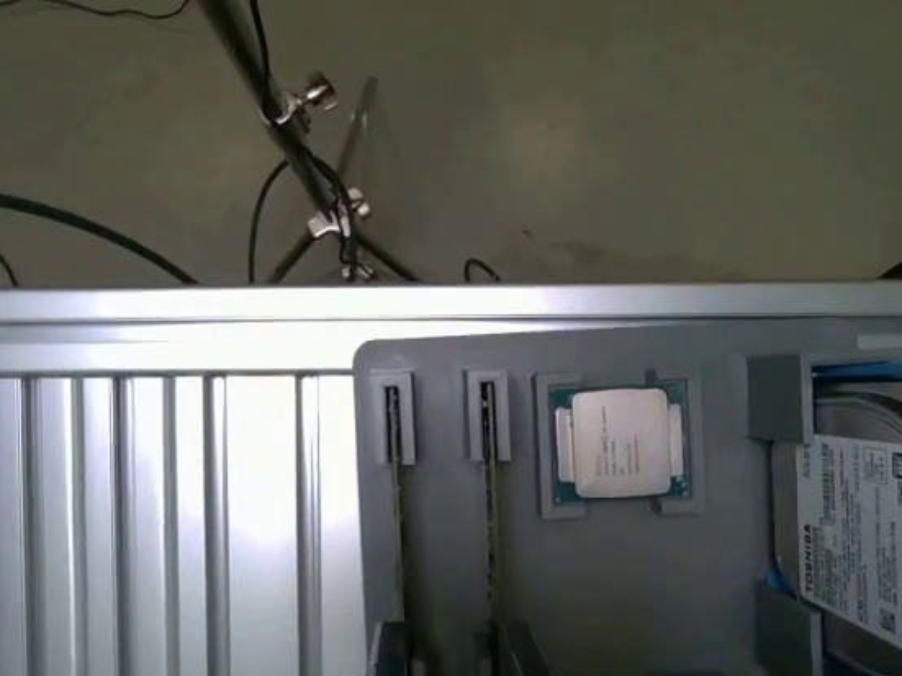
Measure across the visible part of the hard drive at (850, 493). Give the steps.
Real size ≈ 9.6 cm
Edge pixels: (850, 380), (850, 666)
Size in pixels = 666 − 380 = 286 px
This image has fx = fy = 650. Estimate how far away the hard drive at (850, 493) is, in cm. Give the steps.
Depth = focal length × real size ÷ size in pixels = 650 × 9.6 ÷ 286 = 21.8 cm
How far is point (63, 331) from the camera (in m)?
0.278
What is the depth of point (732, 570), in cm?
26.4
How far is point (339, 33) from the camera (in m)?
1.130
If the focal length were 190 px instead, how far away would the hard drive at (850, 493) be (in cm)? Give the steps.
Depth = focal length × real size ÷ size in pixels = 190 × 9.6 ÷ 286 = 6.4 cm
